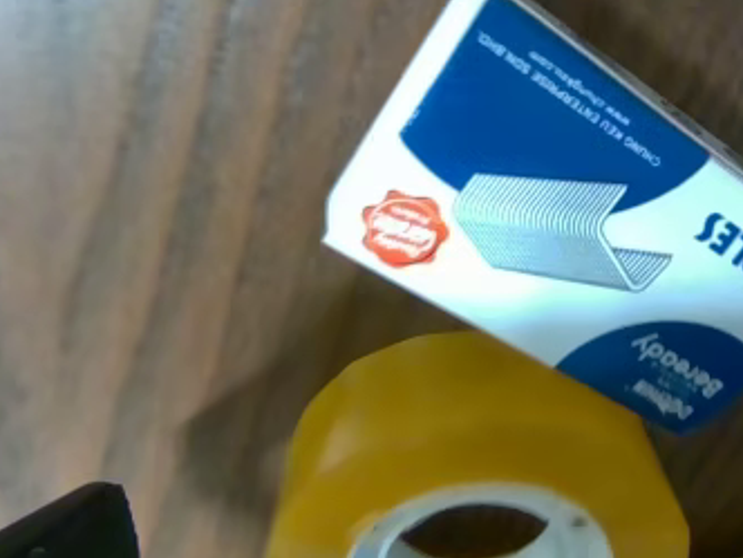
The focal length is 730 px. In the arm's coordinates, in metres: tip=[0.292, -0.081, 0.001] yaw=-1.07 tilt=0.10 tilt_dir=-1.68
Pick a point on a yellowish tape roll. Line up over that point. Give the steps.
Yellowish tape roll: pixel (448, 426)
Spot straight below the gripper: (437, 449)
Error right in the image ≈ 0.001 m
Error up in the image ≈ 0.018 m
Image right, in the arm's axes = (cos(yaw), sin(yaw)) = (cos(-1.07), sin(-1.07)) = (0.480, -0.877)
Image up, in the arm's axes = (-sin(yaw), cos(yaw)) = (0.877, 0.480)
Move = error right × image right + error up × image up = 0.001 × (0.480, -0.877) + 0.018 × (0.877, 0.480) = (0.016, 0.008) m
Goal = tip + move = (0.292, -0.081) + (0.016, 0.008) = (0.308, -0.073) m
Distance to move = √(0.016² + 0.008²) = 0.018 m
Lined up before the move (within 0.02 m)? 0.018 < 0.02, so yes
